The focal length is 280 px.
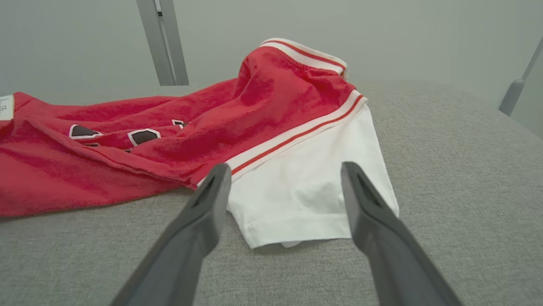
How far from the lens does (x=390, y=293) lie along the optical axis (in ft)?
0.21

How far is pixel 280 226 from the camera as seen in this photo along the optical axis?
0.20m

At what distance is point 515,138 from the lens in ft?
1.03

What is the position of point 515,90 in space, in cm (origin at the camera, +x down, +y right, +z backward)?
(-18.2, 72.0, -77.8)

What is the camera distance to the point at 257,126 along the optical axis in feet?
0.79

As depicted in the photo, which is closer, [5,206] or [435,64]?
[5,206]

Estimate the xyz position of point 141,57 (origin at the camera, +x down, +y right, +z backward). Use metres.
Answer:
(-0.240, -0.327, -0.691)

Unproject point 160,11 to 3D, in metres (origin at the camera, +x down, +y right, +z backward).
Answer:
(-0.329, -0.258, -0.634)

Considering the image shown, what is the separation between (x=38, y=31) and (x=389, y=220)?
0.87m

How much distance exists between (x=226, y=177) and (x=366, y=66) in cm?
72.4

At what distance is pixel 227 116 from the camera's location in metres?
0.23

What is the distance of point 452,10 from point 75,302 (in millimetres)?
870

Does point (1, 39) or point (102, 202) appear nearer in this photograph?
point (102, 202)

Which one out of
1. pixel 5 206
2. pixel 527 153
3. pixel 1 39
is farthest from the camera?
pixel 1 39

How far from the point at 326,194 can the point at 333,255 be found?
0.141ft

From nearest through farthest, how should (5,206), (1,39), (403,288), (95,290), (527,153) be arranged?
(403,288)
(95,290)
(5,206)
(527,153)
(1,39)

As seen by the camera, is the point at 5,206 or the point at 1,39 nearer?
the point at 5,206

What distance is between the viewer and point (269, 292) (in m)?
0.17

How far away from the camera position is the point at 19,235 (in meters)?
0.20

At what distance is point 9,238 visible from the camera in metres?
0.20

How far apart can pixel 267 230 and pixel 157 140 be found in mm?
115

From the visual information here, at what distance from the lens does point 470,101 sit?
397mm

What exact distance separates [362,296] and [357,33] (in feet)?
2.17
